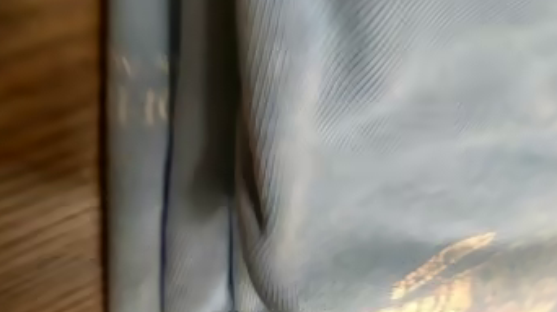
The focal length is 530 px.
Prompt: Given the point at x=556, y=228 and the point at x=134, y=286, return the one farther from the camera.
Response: point at x=556, y=228

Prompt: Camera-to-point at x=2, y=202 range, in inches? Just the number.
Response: 3.6

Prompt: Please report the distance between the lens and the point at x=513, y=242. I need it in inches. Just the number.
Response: 5.1

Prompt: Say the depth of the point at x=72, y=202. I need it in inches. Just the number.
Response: 3.9

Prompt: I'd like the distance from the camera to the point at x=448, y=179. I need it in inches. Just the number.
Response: 4.2

